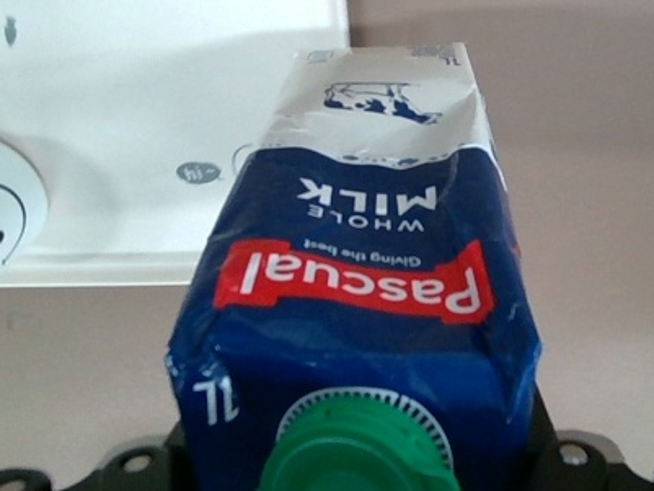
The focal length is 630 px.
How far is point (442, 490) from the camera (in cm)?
11.0
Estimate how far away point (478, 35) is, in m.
0.357
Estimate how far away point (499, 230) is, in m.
0.147
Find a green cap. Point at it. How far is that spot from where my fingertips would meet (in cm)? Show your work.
Where the fingertips would meet: at (371, 389), depth ≈ 16.4 cm
Green cap: at (362, 482), depth ≈ 10.9 cm
Forward = object depth − fingertip depth = 10.9 − 16.4 = -5.5 cm
Right of the fingertips ≈ 0.2 cm
Down from the fingertips ≈ -0.4 cm
Total distance = √(forward² + right² + down²) = √((-5.5)² + 0.2² + (-0.4)²) = 5.5 cm
